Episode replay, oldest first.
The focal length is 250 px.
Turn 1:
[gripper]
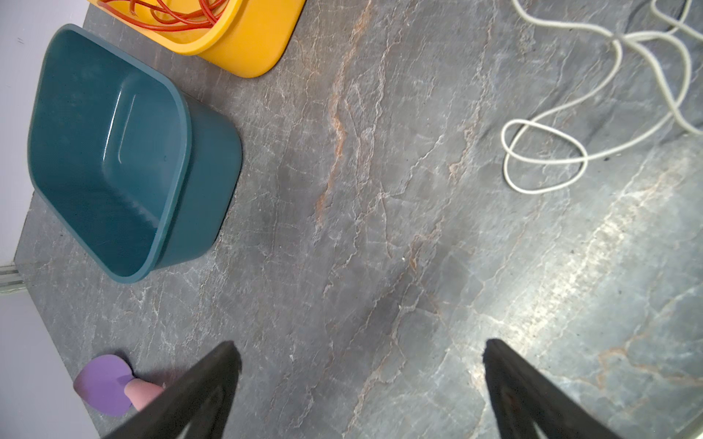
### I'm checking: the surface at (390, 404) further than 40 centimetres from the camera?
No.

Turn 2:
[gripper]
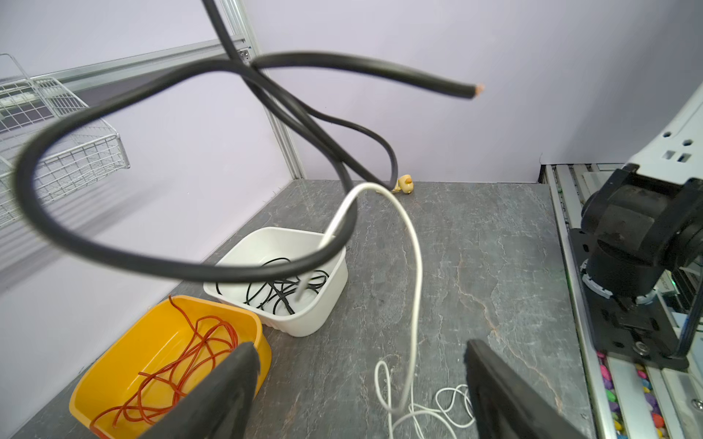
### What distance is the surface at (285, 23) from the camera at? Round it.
62 centimetres.

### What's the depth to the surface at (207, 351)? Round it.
39 centimetres.

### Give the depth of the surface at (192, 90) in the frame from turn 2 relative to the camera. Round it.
59 centimetres.

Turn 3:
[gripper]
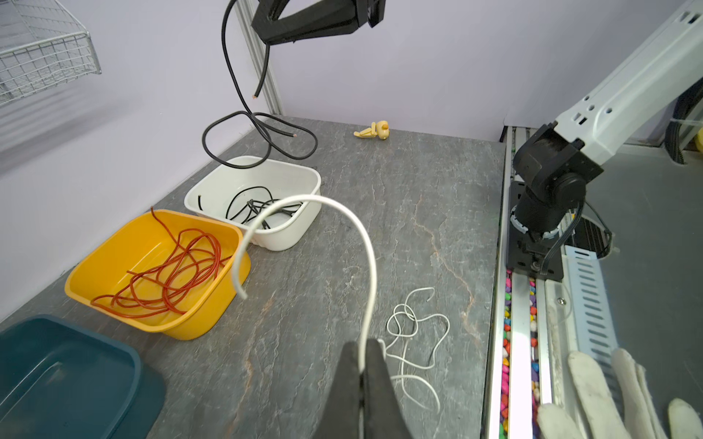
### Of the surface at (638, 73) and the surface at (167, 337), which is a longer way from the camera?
The surface at (167, 337).

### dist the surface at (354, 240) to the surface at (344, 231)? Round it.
3 centimetres.

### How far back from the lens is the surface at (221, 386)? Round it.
30 centimetres.

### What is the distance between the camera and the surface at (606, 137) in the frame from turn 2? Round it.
49 centimetres.

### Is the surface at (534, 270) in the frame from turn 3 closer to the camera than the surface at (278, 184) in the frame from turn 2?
Yes.

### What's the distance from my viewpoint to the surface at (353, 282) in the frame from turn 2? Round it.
44 centimetres.

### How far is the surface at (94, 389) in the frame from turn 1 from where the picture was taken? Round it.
32 centimetres.

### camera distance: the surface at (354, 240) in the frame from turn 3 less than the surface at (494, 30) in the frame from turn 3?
Yes.

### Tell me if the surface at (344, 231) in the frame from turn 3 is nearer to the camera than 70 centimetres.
Yes.

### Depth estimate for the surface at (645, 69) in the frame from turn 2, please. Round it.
42 centimetres.

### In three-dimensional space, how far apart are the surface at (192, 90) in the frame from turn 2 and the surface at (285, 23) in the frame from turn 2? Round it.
27 centimetres.

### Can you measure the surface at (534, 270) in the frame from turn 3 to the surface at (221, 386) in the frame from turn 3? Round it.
44 centimetres.

